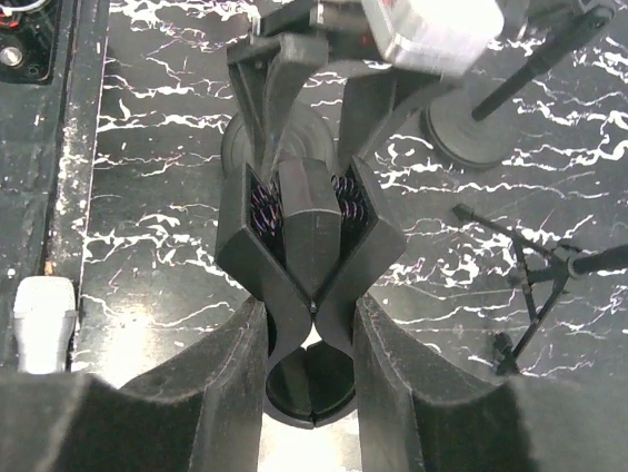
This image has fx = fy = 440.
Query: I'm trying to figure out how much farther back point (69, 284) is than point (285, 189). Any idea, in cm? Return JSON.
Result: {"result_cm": 24.6}
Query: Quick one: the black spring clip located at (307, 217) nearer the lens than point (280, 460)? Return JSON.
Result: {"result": true}
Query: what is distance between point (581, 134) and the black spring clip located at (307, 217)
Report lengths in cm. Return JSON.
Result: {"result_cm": 53.3}
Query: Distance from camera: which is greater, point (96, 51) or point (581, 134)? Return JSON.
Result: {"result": "point (581, 134)"}
